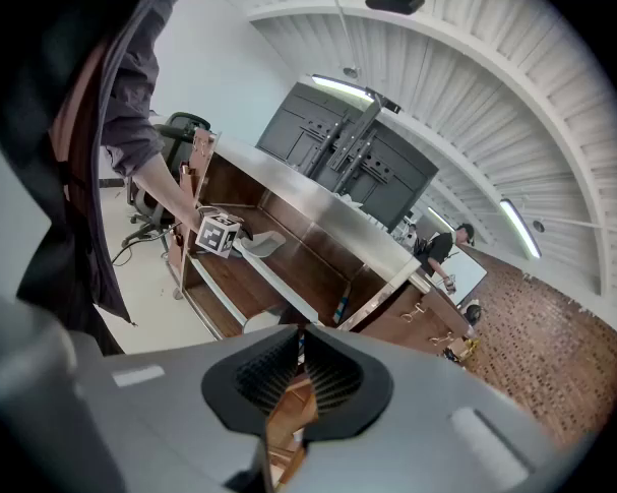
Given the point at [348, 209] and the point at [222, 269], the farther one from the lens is the point at [222, 269].
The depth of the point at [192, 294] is 817 millimeters.
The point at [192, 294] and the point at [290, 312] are 663 millimeters apart.
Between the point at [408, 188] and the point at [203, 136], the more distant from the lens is the point at [408, 188].
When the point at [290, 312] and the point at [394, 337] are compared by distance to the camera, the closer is the point at [394, 337].
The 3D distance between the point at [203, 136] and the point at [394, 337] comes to 1030 millimeters.
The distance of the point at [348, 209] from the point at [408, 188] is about 882 millimeters.
